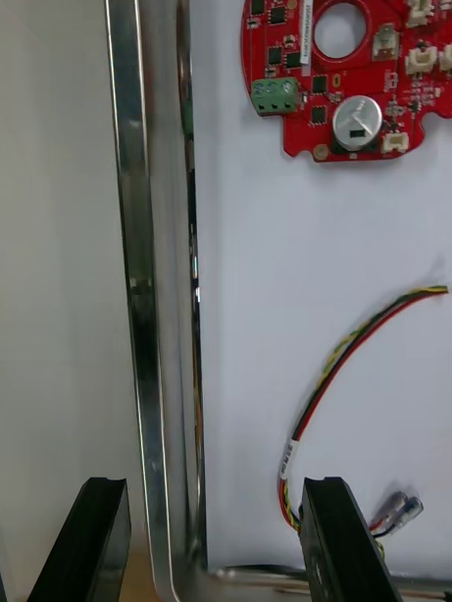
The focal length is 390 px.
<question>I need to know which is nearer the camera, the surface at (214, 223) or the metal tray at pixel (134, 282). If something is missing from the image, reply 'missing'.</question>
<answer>The metal tray at pixel (134, 282).</answer>
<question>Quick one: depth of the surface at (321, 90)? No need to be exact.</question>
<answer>14 cm.</answer>
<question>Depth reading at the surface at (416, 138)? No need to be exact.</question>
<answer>14 cm.</answer>
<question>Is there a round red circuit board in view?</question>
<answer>Yes.</answer>
